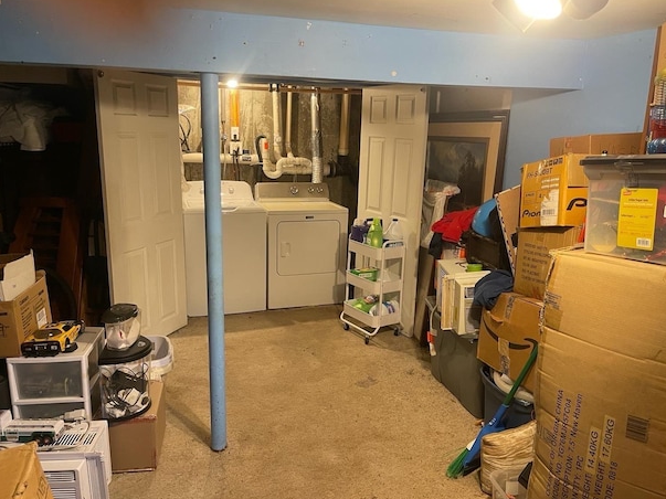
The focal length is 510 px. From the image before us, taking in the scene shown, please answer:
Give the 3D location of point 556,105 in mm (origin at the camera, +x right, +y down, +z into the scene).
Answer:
(1181, -763, 2725)

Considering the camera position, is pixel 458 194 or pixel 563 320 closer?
pixel 563 320

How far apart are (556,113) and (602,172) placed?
135 centimetres

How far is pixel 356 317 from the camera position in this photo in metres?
3.76

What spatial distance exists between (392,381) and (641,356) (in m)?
1.87

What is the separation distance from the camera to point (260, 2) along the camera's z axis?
182cm

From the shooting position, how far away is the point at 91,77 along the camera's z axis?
3.39 m

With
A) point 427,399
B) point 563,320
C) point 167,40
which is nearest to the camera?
point 563,320

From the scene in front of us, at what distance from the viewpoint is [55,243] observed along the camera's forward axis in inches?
130

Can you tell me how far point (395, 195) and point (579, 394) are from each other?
2.35 meters

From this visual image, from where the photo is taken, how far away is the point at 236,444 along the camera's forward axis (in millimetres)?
2446

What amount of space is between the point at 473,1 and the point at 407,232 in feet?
6.55

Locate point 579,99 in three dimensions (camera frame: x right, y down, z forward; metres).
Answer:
(1.24, -0.75, 2.59)

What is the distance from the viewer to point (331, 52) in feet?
6.91

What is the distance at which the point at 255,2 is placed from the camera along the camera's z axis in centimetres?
182

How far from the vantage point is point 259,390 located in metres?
2.95

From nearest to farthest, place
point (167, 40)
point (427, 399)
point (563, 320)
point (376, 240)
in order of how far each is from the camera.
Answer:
1. point (563, 320)
2. point (167, 40)
3. point (427, 399)
4. point (376, 240)

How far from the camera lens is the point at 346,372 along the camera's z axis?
318cm

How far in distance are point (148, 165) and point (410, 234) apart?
180 centimetres

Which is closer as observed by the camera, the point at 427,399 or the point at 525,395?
the point at 525,395

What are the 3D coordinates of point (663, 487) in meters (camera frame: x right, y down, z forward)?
(0.86, 0.62, 1.34)

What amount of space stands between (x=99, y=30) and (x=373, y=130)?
91.8 inches

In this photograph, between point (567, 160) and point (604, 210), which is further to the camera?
point (567, 160)
